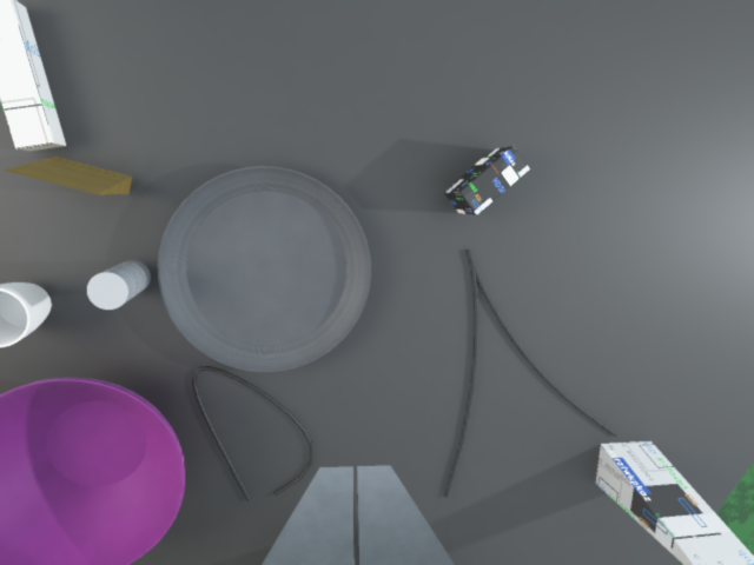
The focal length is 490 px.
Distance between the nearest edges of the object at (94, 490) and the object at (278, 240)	5.7 cm
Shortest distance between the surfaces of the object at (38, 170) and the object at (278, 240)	4.1 cm
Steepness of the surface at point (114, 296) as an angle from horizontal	0 degrees
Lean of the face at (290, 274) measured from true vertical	90 degrees
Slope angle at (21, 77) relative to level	0 degrees
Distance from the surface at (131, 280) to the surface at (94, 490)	21.5 cm
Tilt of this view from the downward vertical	15 degrees
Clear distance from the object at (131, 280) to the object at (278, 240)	1.0 cm
